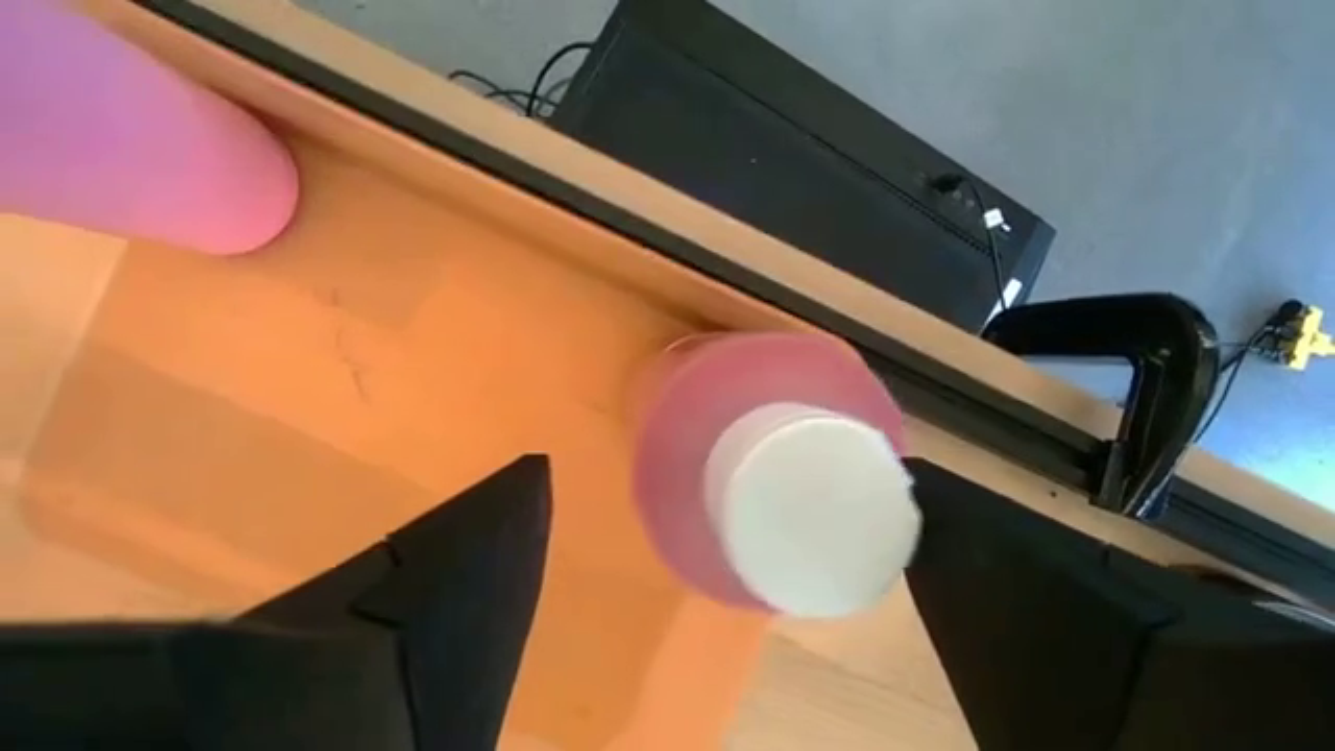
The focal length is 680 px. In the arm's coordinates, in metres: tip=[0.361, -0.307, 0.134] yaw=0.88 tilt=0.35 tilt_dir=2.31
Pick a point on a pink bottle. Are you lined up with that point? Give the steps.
Pink bottle: pixel (762, 491)
Going straight down, the gripper lands at: (729, 486)
Error right in the picture ≈ 0.002 m
Error up in the picture ≈ 0.003 m
Picture right, in the arm's axes = (cos(yaw), sin(yaw)) = (cos(0.88), sin(0.88)) = (0.637, 0.771)
Picture up, in the arm's axes = (-sin(yaw), cos(yaw)) = (-0.771, 0.637)
Move = error right * picture right + error up * picture up = 0.002 * (0.637, 0.771) + 0.003 * (-0.771, 0.637) = (-0.001, 0.003) m
Goal = tip + move = (0.361, -0.307) + (-0.001, 0.003) = (0.360, -0.304) m
Distance to move = sqrt((-0.001)^2 + 0.003^2) = 0.003 m
Lined up (within 0.02 m)? 0.003 < 0.02, so yes
